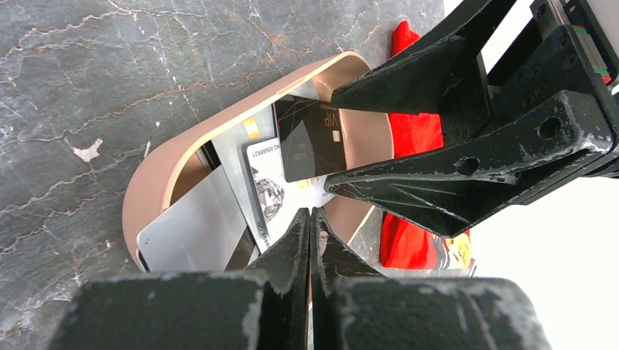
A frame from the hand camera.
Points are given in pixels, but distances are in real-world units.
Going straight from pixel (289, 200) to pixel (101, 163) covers 10cm.
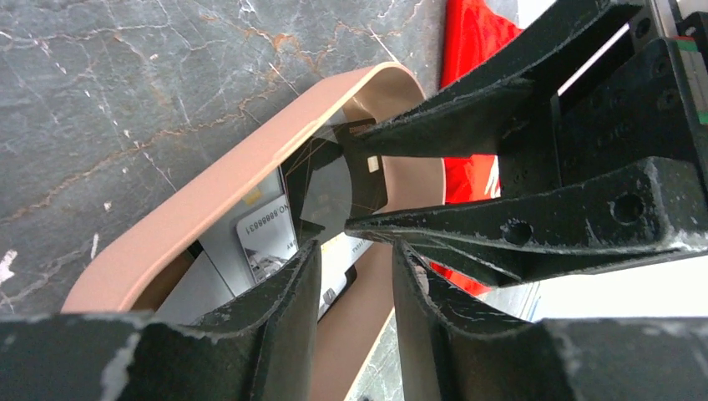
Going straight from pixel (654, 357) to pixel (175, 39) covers 15cm.
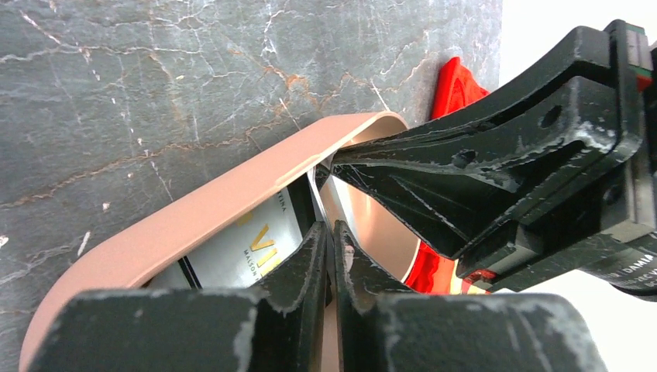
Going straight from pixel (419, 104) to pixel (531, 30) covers 38cm.
